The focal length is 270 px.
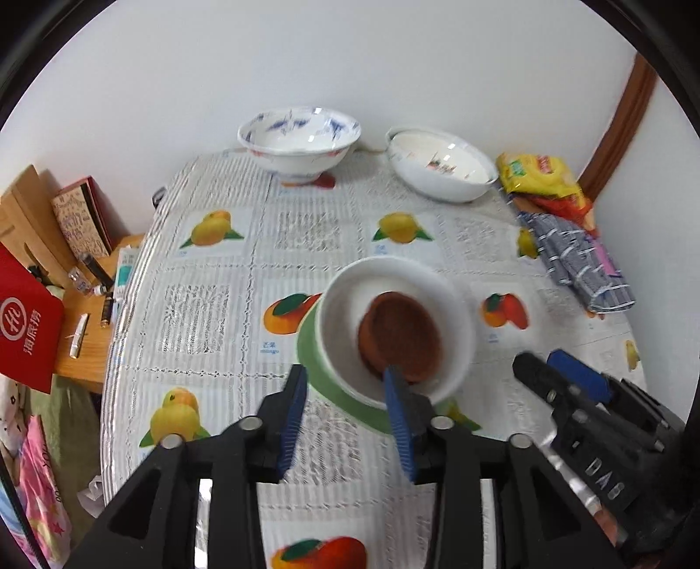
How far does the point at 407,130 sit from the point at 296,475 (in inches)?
21.03

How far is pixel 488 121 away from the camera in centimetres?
40.1

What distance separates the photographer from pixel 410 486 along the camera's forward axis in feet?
0.64

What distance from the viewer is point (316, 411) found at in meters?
0.22

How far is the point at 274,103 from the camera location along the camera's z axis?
0.36 m

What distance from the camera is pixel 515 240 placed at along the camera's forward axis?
1.236 ft

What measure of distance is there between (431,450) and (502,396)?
9.26 inches

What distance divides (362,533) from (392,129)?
54.6cm

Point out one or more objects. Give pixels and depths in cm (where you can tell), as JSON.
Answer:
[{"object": "white bowl", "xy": [442, 169]}, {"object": "red bag", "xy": [26, 315]}, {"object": "green plate", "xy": [320, 372]}, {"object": "blue-patterned bowl", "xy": [300, 145], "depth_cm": 40.1}, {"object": "brown clay dish", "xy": [400, 337], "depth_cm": 19.9}, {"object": "folded checked cloth", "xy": [573, 263], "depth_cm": 30.5}]

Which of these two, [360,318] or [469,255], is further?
[469,255]

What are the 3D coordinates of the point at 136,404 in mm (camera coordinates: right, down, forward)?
(-207, 99, 194)

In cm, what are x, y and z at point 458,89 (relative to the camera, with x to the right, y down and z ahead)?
(21.0, -40.0, 34.7)

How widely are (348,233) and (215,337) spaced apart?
0.20 metres

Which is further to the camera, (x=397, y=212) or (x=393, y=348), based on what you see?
(x=397, y=212)

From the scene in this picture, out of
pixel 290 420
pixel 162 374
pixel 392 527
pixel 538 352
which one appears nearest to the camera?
pixel 290 420

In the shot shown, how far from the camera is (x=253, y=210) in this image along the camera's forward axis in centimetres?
33.5

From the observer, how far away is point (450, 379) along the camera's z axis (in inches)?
7.23

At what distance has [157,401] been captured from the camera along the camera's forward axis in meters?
0.20
